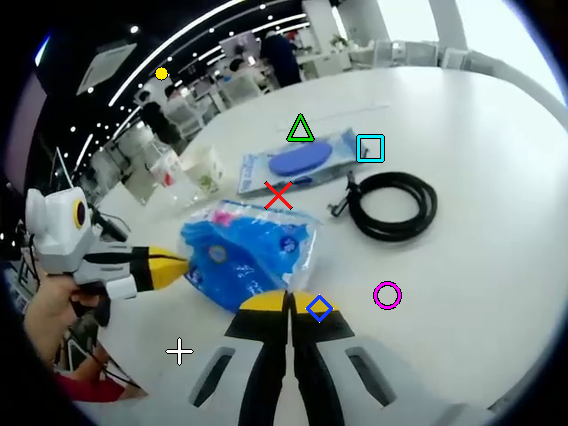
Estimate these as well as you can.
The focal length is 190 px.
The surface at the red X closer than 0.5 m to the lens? yes
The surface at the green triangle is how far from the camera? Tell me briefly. Somewhere near 0.411 m.
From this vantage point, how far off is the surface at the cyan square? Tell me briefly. Close to 0.275 m.
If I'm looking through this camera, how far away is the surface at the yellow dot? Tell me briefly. Close to 3.209 m.
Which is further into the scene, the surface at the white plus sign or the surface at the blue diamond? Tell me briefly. The surface at the white plus sign, it's more distant.
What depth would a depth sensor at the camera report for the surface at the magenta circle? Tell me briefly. Close to 0.135 m.
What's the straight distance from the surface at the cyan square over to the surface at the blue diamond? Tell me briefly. Roughly 0.268 m.
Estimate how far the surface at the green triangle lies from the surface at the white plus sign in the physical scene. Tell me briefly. approx 0.476 m
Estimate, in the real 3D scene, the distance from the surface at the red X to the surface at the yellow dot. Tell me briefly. I get 5.845 m.
